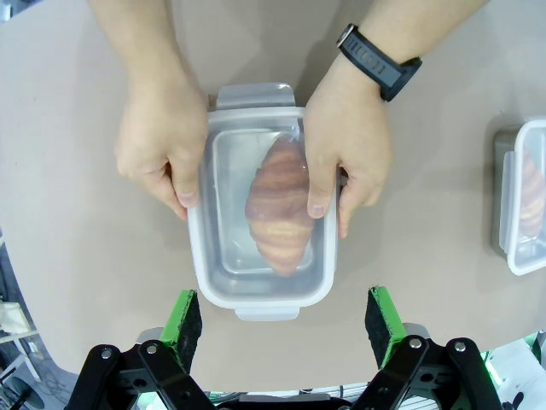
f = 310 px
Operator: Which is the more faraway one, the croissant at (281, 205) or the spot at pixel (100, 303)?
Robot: the spot at pixel (100, 303)
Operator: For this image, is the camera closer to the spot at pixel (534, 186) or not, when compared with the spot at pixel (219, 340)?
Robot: yes
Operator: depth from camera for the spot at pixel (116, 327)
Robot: 15.3 inches
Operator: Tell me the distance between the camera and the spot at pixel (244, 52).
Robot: 11.5 inches
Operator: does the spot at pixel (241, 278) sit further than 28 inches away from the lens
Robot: no
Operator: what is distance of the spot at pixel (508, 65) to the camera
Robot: 11.1 inches
